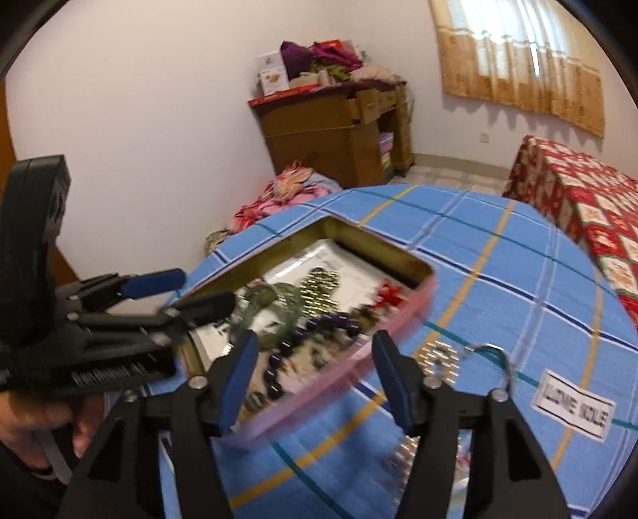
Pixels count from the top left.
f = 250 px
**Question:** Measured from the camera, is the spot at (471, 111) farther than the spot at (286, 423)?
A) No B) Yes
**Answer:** B

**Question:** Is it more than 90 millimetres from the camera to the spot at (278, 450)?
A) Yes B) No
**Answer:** A

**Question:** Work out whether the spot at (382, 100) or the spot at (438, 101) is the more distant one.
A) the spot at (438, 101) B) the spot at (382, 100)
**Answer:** A

